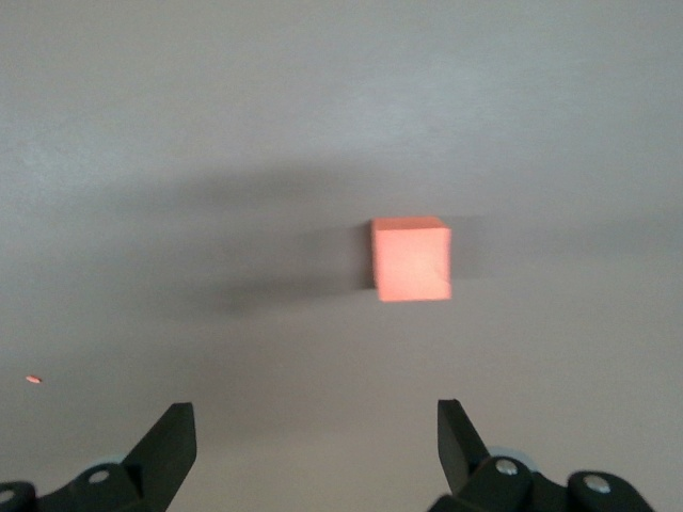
Prompt: Report the depth value at the spot at pixel x=69, y=349.
Response: 0.445 m

Prompt: Is a tiny orange crumb visible?
Response: Yes

Prompt: Where in the image can you see an orange block?
Response: x=412, y=260

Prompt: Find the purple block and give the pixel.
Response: I can't tell, because I don't see any purple block.

